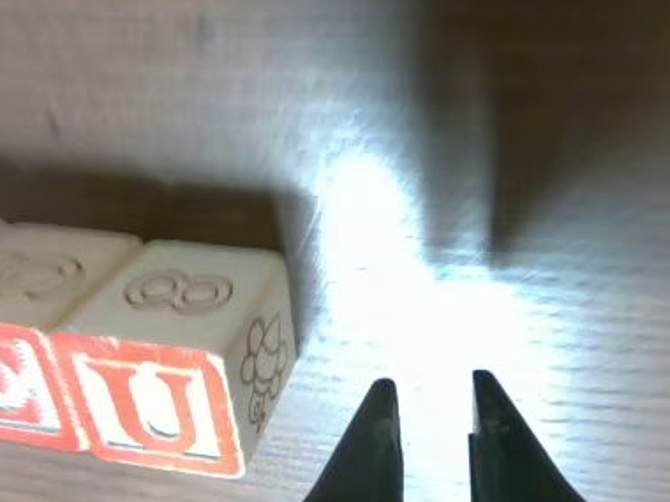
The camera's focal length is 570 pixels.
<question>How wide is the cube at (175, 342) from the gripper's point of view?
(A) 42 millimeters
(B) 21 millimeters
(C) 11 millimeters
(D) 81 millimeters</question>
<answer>(A) 42 millimeters</answer>
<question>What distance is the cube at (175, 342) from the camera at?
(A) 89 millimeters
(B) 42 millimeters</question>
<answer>(A) 89 millimeters</answer>
